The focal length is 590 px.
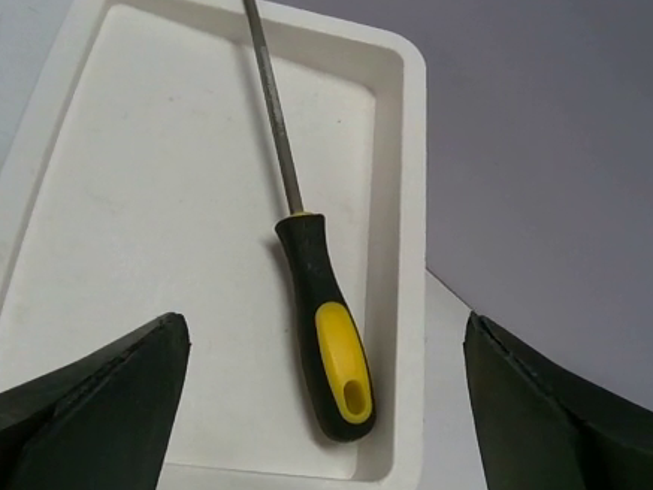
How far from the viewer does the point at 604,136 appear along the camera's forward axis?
425 mm

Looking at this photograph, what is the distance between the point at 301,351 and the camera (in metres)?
0.276

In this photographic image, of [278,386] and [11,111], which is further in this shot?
[11,111]

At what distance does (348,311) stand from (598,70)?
26.3cm

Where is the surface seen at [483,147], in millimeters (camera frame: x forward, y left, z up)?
(494, -133, 83)

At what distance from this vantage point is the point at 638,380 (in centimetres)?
56.1

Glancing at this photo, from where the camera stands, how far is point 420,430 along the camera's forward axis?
25.3 centimetres

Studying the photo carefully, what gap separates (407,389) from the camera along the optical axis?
10.20 inches

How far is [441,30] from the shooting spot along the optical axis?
448 mm

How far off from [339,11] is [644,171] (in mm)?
272

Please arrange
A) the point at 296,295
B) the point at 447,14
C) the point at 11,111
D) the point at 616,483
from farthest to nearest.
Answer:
the point at 11,111 > the point at 447,14 > the point at 296,295 > the point at 616,483

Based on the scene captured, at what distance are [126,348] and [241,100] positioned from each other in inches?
9.48

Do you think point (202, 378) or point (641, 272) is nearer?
point (202, 378)

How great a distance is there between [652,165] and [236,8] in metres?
0.309

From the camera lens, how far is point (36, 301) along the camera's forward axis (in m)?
0.254

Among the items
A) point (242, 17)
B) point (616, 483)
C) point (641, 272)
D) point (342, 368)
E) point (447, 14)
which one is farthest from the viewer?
point (641, 272)

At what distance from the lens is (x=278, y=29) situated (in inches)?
13.52

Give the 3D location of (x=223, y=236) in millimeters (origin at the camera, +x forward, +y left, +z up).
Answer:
(298, 52, 4)

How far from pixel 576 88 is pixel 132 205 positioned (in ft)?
1.033

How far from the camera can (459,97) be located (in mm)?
477

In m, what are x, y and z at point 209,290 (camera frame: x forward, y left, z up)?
(0.283, 0.056, -0.022)

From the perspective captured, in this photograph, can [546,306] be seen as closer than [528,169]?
No

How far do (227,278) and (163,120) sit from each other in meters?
0.093
